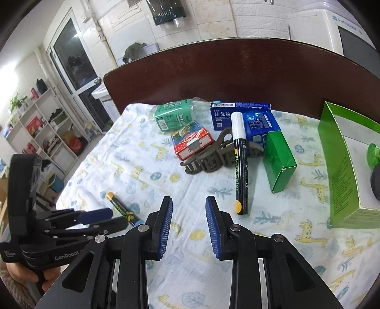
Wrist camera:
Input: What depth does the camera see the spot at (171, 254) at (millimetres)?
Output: about 159 mm
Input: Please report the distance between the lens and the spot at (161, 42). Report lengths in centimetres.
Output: about 64.5 cm
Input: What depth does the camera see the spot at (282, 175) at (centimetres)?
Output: about 14.4 cm
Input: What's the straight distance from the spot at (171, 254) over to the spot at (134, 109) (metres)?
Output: about 0.412 m
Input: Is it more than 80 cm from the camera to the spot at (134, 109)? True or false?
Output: false
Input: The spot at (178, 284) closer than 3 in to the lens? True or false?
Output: false
